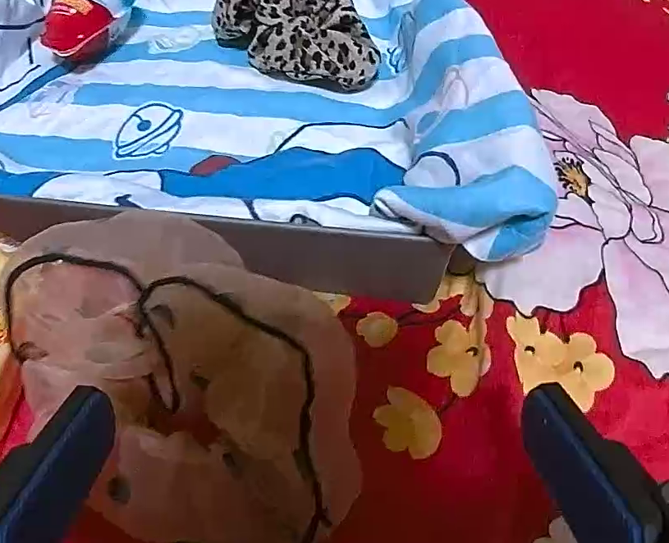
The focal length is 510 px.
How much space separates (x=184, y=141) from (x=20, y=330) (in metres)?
0.131

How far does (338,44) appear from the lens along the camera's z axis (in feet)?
0.768

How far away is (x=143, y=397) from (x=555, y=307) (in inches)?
5.29

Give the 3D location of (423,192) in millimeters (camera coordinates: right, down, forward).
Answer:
(26, -23, 142)

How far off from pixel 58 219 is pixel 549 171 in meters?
0.171

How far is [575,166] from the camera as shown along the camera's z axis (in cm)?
21.0

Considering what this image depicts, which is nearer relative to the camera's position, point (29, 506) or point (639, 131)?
point (29, 506)

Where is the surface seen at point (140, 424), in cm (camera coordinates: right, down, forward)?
(-5.1, 4.1, 12.3)

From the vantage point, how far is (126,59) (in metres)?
0.270

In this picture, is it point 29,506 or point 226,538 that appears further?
point 226,538

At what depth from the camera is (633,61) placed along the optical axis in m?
0.266

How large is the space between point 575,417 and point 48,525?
105 millimetres

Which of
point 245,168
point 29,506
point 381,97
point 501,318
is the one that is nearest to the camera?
point 29,506

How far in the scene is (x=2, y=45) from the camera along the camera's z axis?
10.12 inches

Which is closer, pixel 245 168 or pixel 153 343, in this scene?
pixel 153 343

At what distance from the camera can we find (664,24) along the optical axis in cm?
29.5

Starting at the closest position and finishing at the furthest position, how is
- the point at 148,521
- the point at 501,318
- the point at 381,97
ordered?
the point at 148,521
the point at 501,318
the point at 381,97

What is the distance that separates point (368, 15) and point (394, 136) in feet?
0.416

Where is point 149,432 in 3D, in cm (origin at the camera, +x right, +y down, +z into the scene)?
(-4.8, 4.3, 12.2)

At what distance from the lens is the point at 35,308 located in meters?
0.127

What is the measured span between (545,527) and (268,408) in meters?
0.089

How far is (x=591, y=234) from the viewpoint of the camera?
182 millimetres

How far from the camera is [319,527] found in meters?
0.114
